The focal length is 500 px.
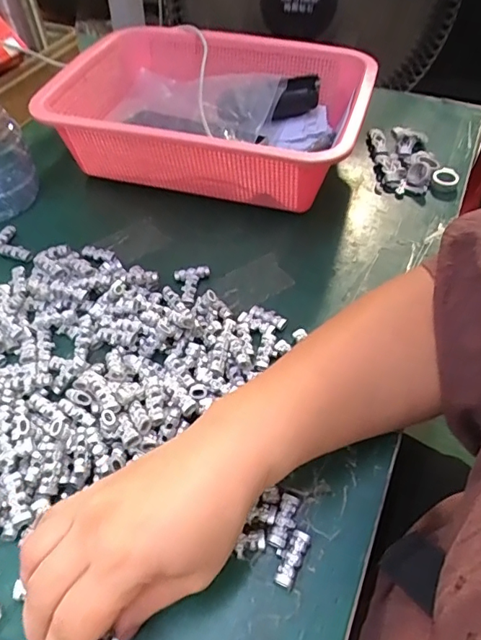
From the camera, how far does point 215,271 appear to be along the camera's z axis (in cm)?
42.5

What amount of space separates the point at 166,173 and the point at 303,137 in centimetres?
15.3

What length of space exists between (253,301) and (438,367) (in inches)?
6.58

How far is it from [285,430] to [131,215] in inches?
11.86

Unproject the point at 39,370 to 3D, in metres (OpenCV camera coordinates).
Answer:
(-0.142, 0.036, 0.353)

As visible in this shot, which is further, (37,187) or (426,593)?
(37,187)

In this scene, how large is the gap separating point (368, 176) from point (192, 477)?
38.6cm

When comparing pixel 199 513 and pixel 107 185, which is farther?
pixel 107 185

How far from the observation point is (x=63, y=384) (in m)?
0.349

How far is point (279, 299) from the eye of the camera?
415mm

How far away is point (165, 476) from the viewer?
9.45 inches

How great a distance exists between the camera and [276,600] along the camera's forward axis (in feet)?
0.872

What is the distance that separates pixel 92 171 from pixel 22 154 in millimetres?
65

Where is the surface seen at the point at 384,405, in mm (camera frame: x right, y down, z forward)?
(81, 48, 279)

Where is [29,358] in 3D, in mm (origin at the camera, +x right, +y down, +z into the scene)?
(-151, 28, 358)

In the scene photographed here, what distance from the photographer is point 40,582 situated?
0.222 metres

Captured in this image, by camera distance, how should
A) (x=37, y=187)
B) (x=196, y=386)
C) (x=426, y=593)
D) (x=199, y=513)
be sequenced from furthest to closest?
(x=37, y=187) → (x=196, y=386) → (x=426, y=593) → (x=199, y=513)

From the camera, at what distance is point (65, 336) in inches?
15.09

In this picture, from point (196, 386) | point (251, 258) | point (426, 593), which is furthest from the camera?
point (251, 258)

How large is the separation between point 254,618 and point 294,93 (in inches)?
19.09

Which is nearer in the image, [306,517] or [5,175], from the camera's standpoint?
[306,517]

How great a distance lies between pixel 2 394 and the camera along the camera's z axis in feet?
1.093

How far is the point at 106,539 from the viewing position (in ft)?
0.711
